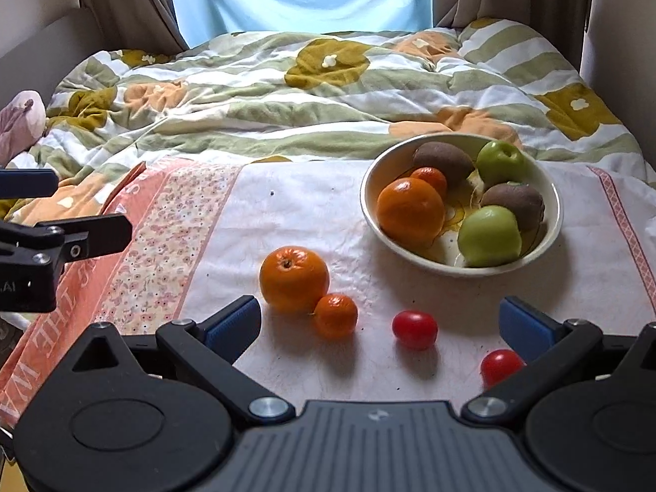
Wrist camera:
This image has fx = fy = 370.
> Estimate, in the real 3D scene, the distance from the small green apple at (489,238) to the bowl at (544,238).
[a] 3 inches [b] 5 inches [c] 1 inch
[a]
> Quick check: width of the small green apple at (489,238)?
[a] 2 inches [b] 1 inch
[a]
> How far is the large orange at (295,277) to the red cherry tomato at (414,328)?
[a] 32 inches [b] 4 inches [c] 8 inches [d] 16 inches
[b]
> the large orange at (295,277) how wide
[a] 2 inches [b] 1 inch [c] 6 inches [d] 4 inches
[a]
